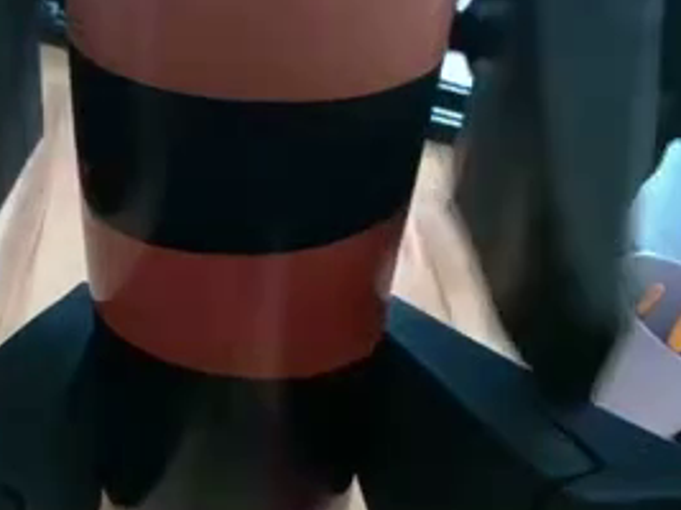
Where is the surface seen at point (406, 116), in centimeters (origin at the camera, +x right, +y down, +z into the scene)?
(0.5, -1.2, 7.5)

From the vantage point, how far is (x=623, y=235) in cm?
7.0

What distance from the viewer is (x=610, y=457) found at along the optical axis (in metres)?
0.068

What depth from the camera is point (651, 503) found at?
55mm

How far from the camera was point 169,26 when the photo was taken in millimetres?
63

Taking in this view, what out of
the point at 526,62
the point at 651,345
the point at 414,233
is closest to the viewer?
the point at 526,62

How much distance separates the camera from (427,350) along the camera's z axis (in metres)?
0.087

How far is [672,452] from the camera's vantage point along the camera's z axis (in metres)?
0.071

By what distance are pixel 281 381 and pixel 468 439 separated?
1.9 centimetres

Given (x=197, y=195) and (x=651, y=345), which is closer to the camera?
(x=197, y=195)

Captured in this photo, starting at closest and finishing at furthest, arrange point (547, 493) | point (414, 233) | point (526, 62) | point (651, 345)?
point (547, 493)
point (526, 62)
point (651, 345)
point (414, 233)

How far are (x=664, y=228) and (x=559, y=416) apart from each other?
103.90 inches

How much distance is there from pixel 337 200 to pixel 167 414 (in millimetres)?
29

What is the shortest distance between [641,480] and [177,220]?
0.040 metres

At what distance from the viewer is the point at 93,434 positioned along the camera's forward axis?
85 millimetres

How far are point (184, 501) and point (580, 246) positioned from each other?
0.049m

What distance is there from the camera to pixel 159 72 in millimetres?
65

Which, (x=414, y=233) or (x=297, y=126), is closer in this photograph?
(x=297, y=126)

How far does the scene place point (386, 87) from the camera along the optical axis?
71 millimetres

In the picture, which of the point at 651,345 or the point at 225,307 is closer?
the point at 225,307

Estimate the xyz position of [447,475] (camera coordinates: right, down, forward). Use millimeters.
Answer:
(9, 19, 79)

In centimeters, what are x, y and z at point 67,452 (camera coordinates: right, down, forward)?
(-2.5, 1.8, 7.4)

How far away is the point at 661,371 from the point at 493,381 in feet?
1.200
